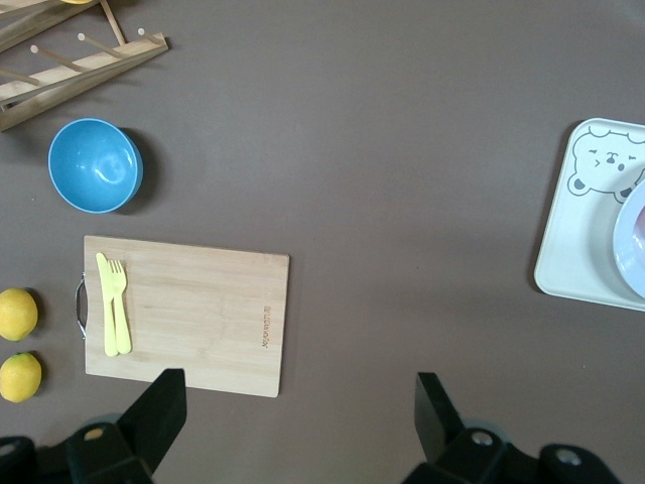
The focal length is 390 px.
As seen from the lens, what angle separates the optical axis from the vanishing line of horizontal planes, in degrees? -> approximately 82 degrees
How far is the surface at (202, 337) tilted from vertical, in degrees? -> approximately 89 degrees
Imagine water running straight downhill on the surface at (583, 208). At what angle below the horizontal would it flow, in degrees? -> approximately 0 degrees
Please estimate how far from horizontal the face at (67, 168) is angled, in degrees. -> approximately 49 degrees
